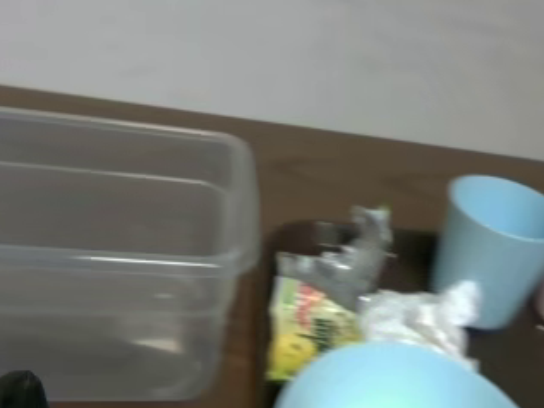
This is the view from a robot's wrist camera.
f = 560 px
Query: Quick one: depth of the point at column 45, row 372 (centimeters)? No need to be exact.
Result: 27 centimetres
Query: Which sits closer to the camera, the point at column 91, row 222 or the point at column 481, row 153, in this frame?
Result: The point at column 91, row 222
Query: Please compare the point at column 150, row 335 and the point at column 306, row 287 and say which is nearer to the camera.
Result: The point at column 150, row 335
